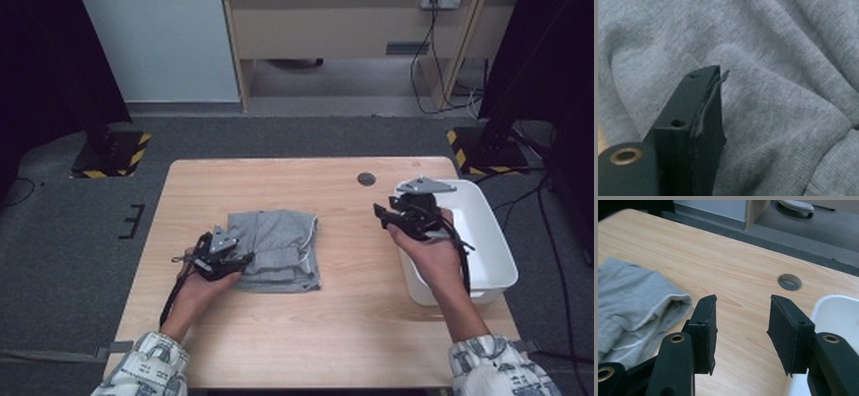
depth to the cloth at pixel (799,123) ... 89 mm.
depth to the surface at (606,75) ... 123 mm.
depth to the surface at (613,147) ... 71 mm.
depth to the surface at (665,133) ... 71 mm.
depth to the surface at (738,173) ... 89 mm.
